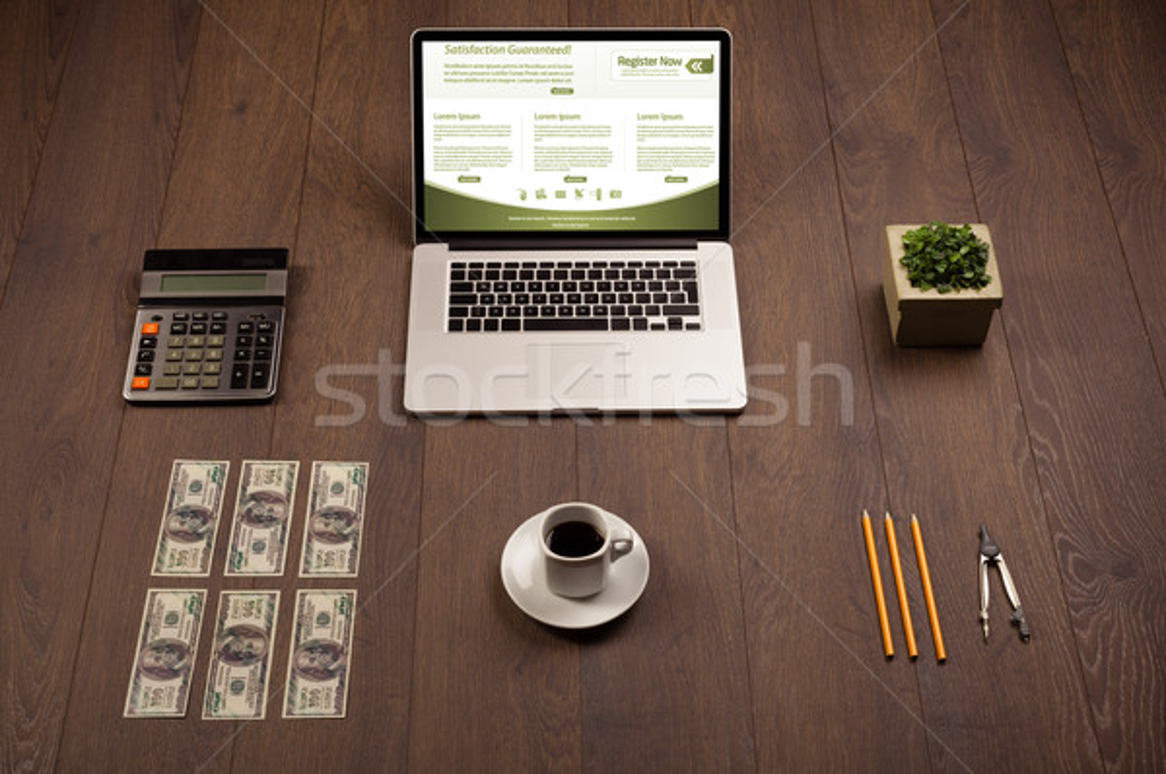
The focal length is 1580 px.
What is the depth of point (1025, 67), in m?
2.03
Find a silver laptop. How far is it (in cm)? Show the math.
Pixel: (572, 224)
Edge pixels: (564, 30), (580, 411)
Span in pixels = √((580 - 564)² + (411 - 30)²) = 381 px
Physical span ≈ 43.1 cm
Distance = focal length · physical span / span in pixels = 1580 · 43.1 / 381 = 178.7 cm
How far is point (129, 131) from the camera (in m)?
1.95
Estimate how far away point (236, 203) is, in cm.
188.1
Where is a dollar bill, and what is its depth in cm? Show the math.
Pixel: (319, 654)
Edge pixels: (311, 716), (327, 590)
Span in pixels = √((327 - 311)² + (716 - 590)²) = 127 px
Physical span ≈ 12.5 cm
Distance = focal length · physical span / span in pixels = 1580 · 12.5 / 127 = 155.5 cm
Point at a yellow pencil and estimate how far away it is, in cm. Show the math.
Pixel: (877, 586)
Edge pixels: (863, 512), (889, 656)
Span in pixels = √((889 - 863)² + (656 - 512)²) = 146 px
Physical span ≈ 14.6 cm
Distance = focal length · physical span / span in pixels = 1580 · 14.6 / 146 = 158.0 cm
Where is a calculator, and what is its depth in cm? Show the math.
Pixel: (208, 325)
Edge pixels: (144, 401), (274, 247)
Span in pixels = √((274 - 144)² + (401 - 247)²) = 202 px
Physical span ≈ 22.3 cm
Distance = focal length · physical span / span in pixels = 1580 · 22.3 / 202 = 174.4 cm
